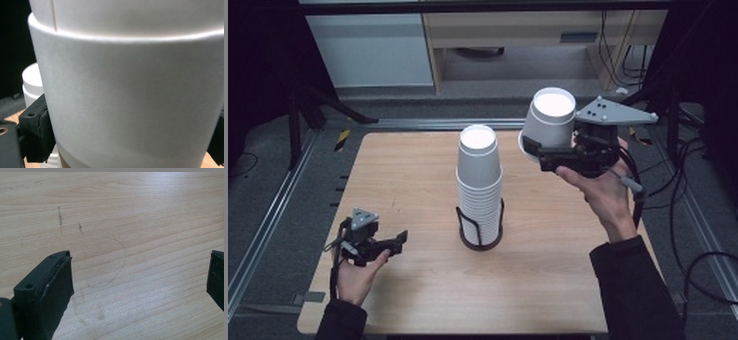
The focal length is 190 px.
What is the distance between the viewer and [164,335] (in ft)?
0.51

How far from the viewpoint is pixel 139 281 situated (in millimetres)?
178

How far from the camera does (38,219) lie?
21.3cm

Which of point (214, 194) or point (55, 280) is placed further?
point (214, 194)

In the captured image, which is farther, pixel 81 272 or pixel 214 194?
pixel 214 194

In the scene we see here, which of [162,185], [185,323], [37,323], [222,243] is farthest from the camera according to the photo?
[162,185]

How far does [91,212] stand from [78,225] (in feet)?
0.08

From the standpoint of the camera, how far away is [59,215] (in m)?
0.22

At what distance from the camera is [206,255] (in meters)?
0.19

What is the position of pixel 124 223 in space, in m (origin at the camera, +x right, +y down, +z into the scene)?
(0.014, -0.037, 0.213)

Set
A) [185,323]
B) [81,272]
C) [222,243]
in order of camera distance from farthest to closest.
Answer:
[222,243] > [81,272] > [185,323]

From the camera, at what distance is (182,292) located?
173 mm

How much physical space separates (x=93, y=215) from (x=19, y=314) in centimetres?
16.4

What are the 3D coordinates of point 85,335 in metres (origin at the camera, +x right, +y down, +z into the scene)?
(-0.021, 0.064, 0.153)

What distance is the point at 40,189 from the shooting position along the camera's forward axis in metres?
0.24

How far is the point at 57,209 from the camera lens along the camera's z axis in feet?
0.72

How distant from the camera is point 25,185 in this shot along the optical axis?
0.788 ft

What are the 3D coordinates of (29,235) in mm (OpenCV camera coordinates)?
(-88, -22, 201)

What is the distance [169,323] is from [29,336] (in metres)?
0.12

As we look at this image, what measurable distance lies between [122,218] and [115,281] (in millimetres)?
79

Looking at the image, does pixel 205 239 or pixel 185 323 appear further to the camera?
pixel 205 239

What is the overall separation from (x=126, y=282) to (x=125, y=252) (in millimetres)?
33

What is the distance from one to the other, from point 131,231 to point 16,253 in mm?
122
